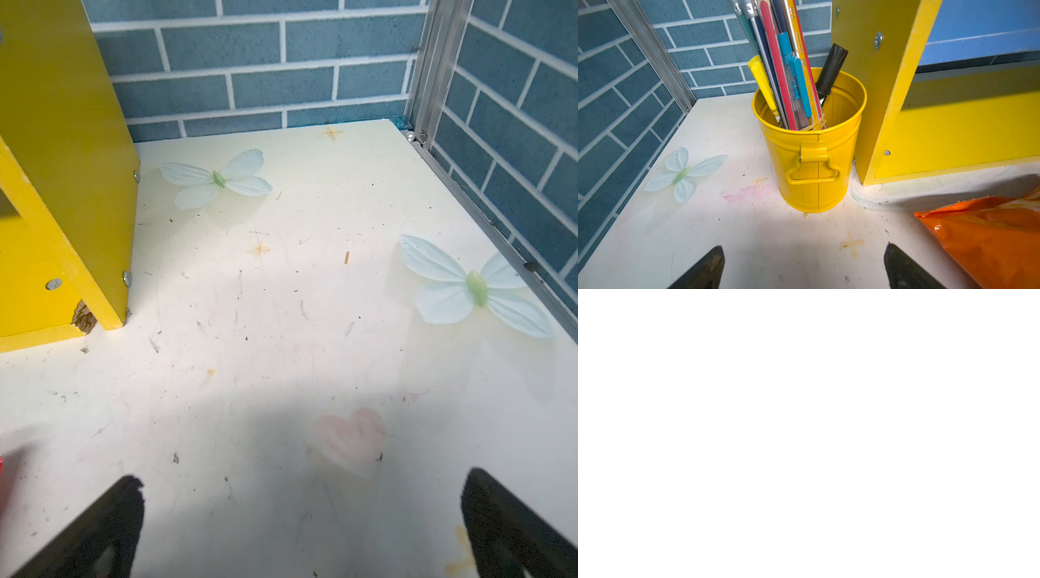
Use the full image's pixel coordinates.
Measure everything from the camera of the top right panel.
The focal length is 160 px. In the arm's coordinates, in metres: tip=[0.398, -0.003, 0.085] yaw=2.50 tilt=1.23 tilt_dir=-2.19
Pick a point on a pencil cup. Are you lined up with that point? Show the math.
Pencil cup: pixel (810, 170)
Spot straight below the gripper: (806, 279)
Gap right in the image ≈ 0.008 m
Gap up in the image ≈ 0.057 m
Image right, in the arm's axes = (cos(yaw), sin(yaw)) = (cos(2.50), sin(2.50)) = (-0.801, 0.598)
Image up, in the arm's axes = (-sin(yaw), cos(yaw)) = (-0.598, -0.801)
Move = gap right × image right + gap up × image up = 0.008 × (-0.801, 0.598) + 0.057 × (-0.598, -0.801) = (-0.040, -0.041) m
New position = tip + move = (0.398, -0.003) + (-0.040, -0.041) = (0.358, -0.044) m
Length of the move = √((-0.040)² + (-0.041)²) = 0.057 m
Lined up (within 0.02 m)? 0.057 ≥ 0.02, so no
